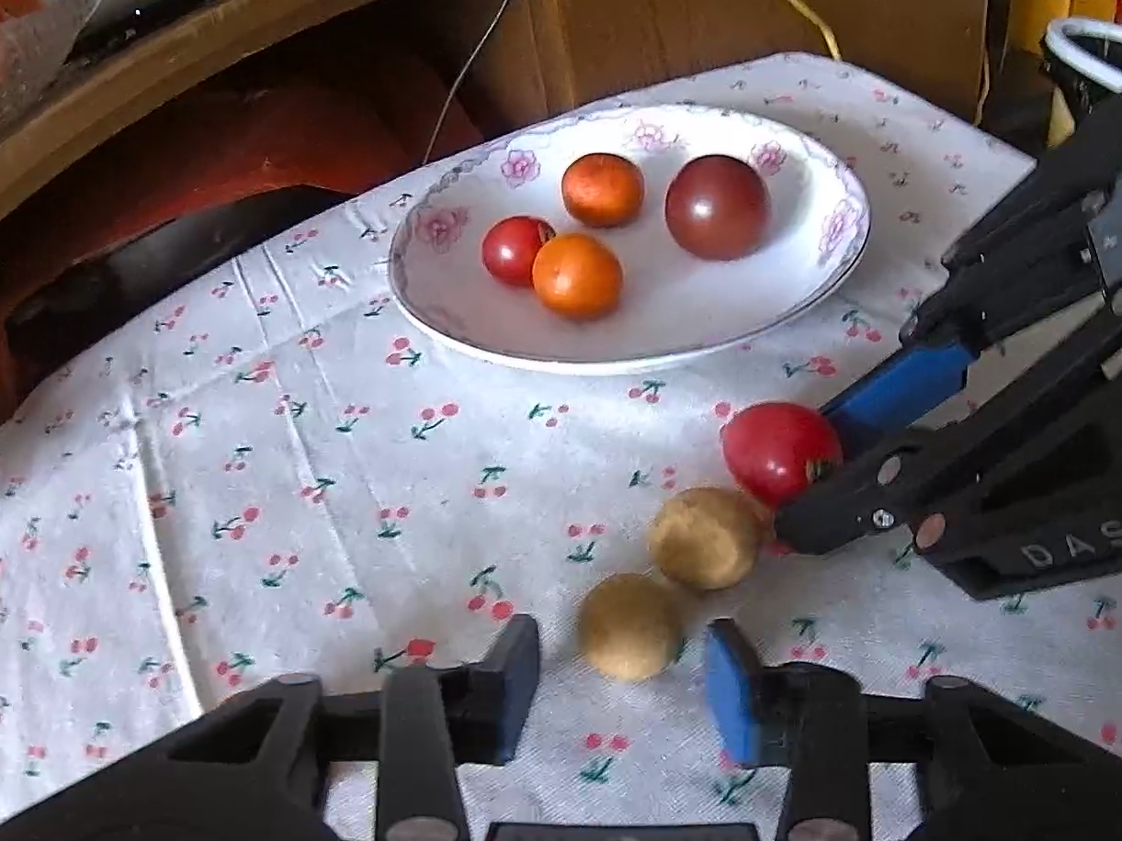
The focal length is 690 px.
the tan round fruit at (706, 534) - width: 3 cm
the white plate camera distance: 24 cm
